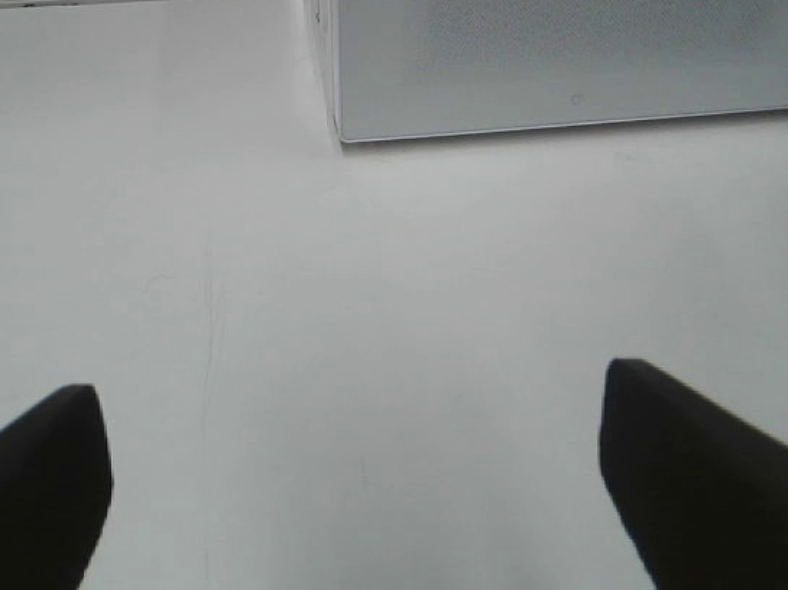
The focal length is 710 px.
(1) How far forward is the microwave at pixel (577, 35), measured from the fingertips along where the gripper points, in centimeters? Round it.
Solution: about 40 centimeters
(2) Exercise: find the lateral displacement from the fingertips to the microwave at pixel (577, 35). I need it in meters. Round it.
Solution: 0.16 meters right
